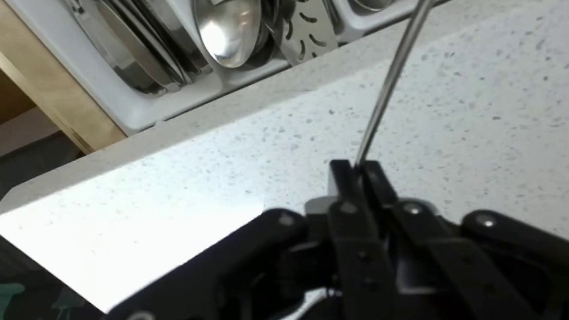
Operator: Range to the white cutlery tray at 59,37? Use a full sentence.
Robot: The distance between the lens and the white cutlery tray at 59,37 is 0.383 meters.
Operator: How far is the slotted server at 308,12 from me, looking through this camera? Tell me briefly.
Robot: The depth of the slotted server at 308,12 is 0.345 meters.
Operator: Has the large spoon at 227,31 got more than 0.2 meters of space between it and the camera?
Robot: Yes
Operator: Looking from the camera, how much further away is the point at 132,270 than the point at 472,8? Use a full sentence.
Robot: The range offset of the point at 132,270 beyond the point at 472,8 is 0.163 meters.
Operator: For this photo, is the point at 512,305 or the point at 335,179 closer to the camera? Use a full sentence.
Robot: Between the point at 512,305 and the point at 335,179, the one more in the foreground is the point at 512,305.
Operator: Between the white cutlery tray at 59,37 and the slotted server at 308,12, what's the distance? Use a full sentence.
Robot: distance from the white cutlery tray at 59,37 to the slotted server at 308,12 is roughly 0.222 meters
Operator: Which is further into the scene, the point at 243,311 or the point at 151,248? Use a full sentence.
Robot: For the point at 243,311 versus the point at 151,248, the deeper object is the point at 151,248.
